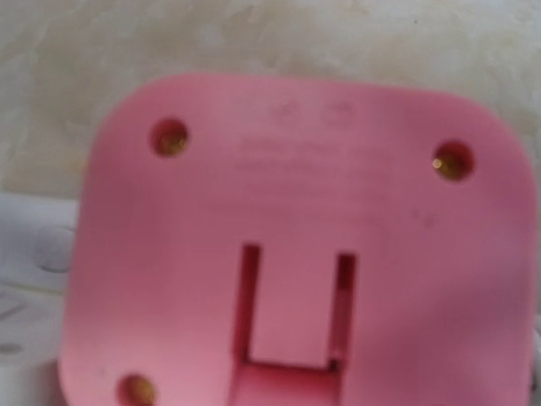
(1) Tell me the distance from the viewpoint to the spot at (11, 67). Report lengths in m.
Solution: 0.212 meters
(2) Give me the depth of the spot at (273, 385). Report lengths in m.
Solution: 0.059 meters
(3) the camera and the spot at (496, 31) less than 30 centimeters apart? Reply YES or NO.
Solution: YES
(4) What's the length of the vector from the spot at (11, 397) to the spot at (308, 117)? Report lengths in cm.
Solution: 8.0 centimeters
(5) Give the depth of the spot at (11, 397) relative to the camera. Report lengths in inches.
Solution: 3.2 inches
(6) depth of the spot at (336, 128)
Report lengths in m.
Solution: 0.061 meters
